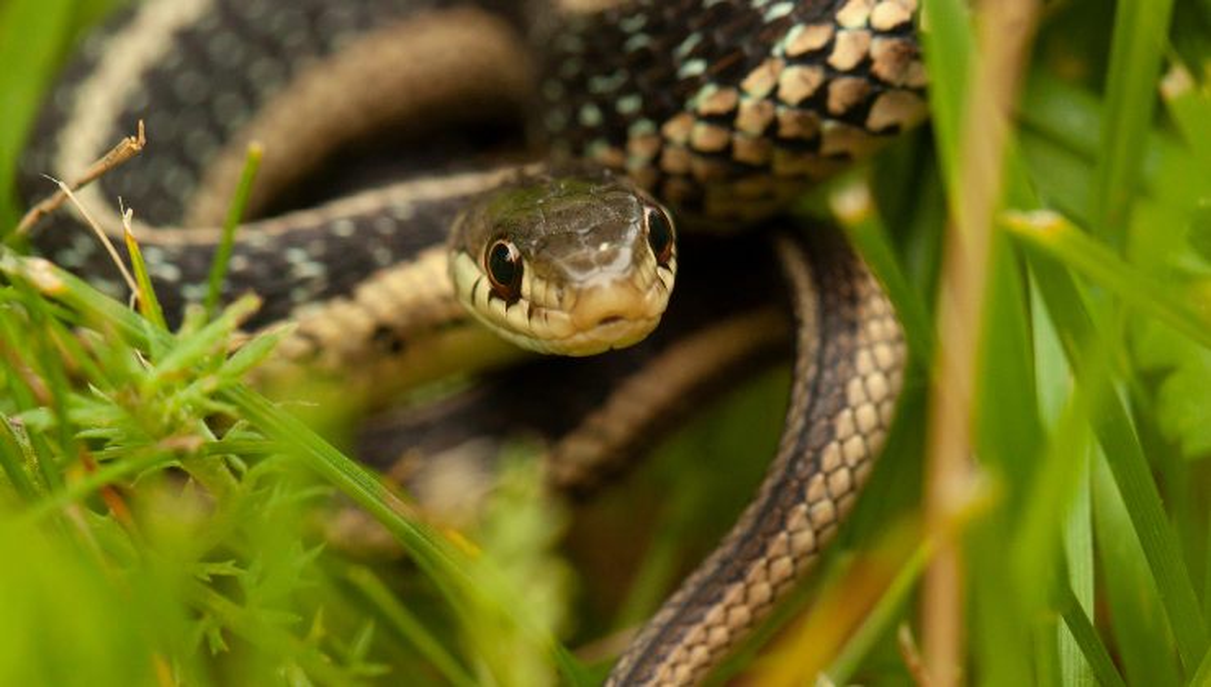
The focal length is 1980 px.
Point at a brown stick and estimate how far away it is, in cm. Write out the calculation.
Pixel: (84, 179)
Edges: (17, 229), (143, 134)
Size in the image = √((143 - 17)² + (229 - 134)²) = 158 px
Actual size ≈ 1.2 cm
Depth = focal length · actual size / size in the image = 1980 · 1.2 / 158 = 15.0 cm
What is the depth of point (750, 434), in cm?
20.8
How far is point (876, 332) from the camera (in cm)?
16.6
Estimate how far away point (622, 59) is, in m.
0.183
